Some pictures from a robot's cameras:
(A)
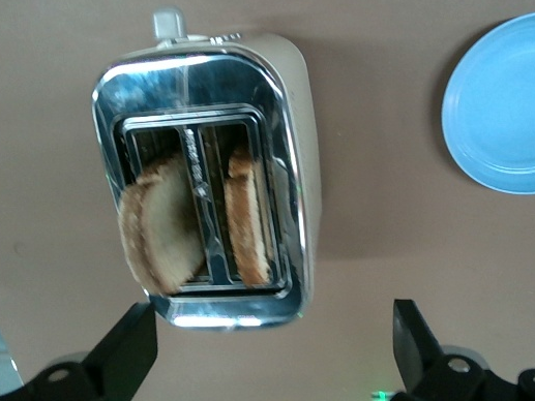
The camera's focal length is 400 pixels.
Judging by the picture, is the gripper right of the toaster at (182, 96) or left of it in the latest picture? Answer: Right.
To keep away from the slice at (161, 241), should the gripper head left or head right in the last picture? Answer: Right.
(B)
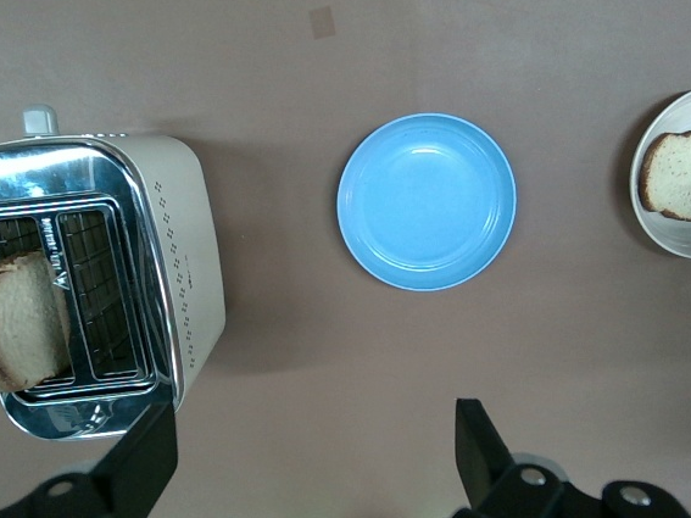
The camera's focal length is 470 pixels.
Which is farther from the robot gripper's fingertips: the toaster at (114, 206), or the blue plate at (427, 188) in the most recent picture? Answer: The blue plate.
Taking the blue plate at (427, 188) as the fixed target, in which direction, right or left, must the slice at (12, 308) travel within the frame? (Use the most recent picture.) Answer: Right.
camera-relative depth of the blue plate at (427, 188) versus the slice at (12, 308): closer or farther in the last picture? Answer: Farther.
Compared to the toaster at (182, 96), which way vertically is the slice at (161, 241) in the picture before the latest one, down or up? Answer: Down.
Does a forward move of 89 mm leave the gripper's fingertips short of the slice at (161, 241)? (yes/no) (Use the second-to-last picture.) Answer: Yes.
